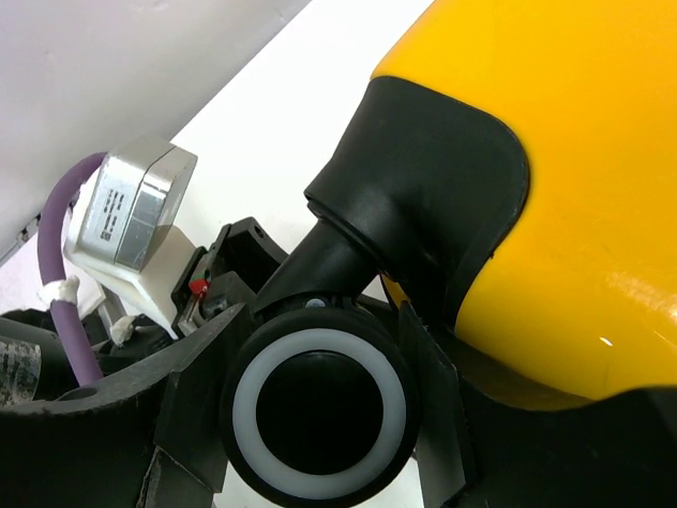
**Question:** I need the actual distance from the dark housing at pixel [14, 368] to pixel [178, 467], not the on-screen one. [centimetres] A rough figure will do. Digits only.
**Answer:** 11

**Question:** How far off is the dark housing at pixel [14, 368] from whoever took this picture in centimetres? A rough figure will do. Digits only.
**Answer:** 15

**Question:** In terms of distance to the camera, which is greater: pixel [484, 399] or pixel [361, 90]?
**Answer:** pixel [361, 90]

